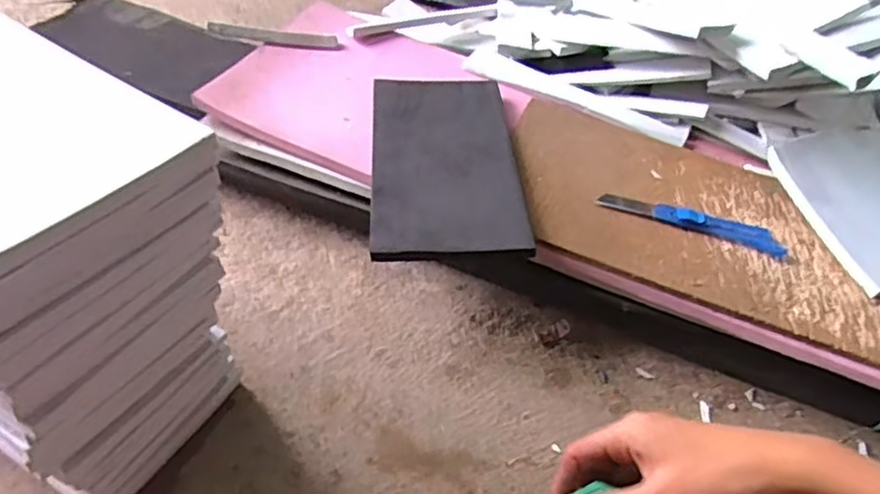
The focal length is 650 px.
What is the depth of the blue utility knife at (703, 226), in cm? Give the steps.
Edge pixels: (603, 194), (787, 250)
Real size parallel to the image plane ≈ 20.0 cm
Size in the image = √((787 − 603)² + (250 − 194)²) = 192 px
Distance from the camera = focal length × real size ÷ size in the image = 650 × 20.0 ÷ 192 = 67.7 cm
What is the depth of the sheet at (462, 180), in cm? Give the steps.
Edge pixels: (451, 81), (451, 255)
Real size parallel to the image plane ≈ 18.5 cm
Size in the image = 255 − 81 = 174 px
Distance from the camera = focal length × real size ÷ size in the image = 650 × 18.5 ÷ 174 = 69.1 cm
